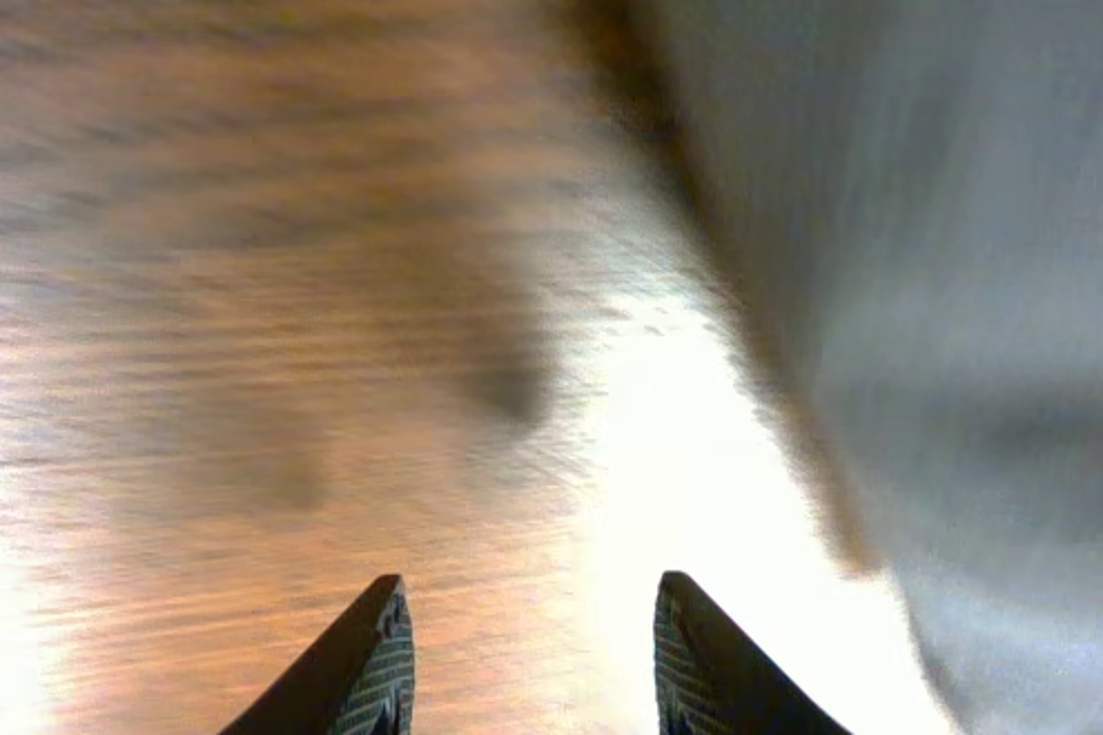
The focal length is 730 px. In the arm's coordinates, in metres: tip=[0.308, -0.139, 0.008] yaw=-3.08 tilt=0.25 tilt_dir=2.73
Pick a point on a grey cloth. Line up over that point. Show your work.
Grey cloth: at (970, 110)
Where the gripper would land: (504, 502)
Gap right in the image: about 0.063 m
Gap up in the image: about 0.056 m
Image right, in the arm's axes = (cos(yaw), sin(yaw)) = (cos(-3.08), sin(-3.08)) = (-0.998, -0.062)
Image up, in the arm's axes = (-sin(yaw), cos(yaw)) = (0.062, -0.998)
Move = gap right * image right + gap up * image up = 0.063 * (-0.998, -0.062) + 0.056 * (0.062, -0.998) = (-0.059, -0.060) m
Target = tip + move = (0.308, -0.139) + (-0.059, -0.060) = (0.249, -0.199) m
Length of the move = sqrt((-0.059)^2 + (-0.060)^2) = 0.084 m
Lined up before moving (within 0.02 m)? 0.084 >= 0.02, so no
